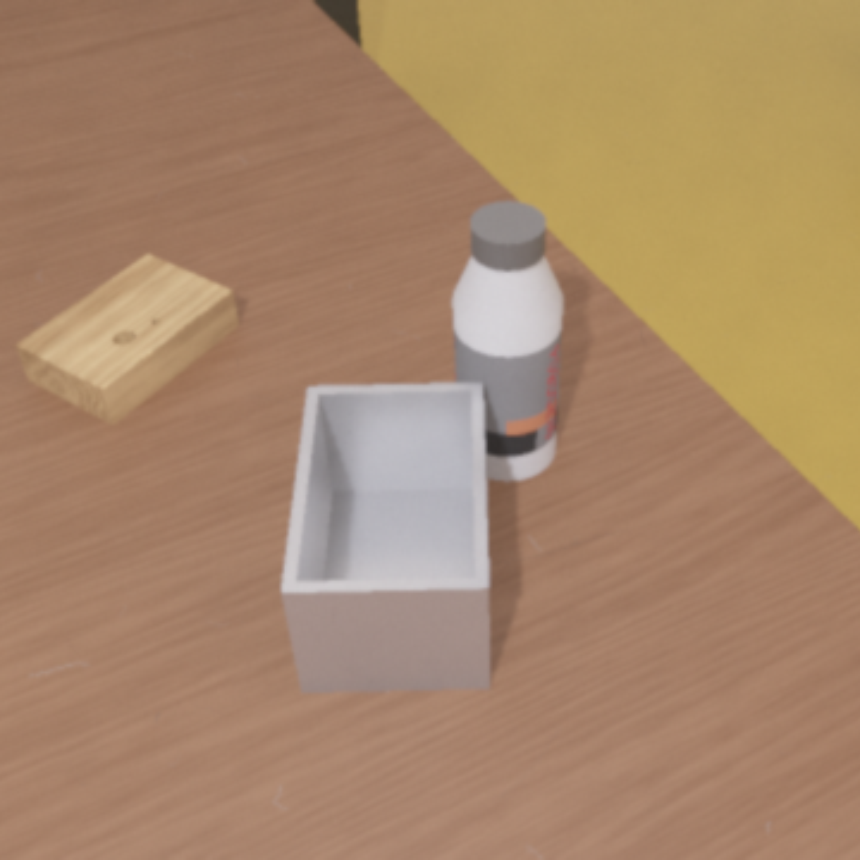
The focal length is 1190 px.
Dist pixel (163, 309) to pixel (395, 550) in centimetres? 18.7cm
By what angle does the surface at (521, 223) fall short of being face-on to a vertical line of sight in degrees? 0 deg
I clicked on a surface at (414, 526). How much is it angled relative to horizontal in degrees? 0 deg
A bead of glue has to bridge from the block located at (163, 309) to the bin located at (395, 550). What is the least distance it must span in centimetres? 11.0cm
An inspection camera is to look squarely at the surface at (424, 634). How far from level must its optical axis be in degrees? 0 deg
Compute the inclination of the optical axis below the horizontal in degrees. 44 deg
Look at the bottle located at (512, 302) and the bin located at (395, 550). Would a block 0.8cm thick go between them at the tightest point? Nope
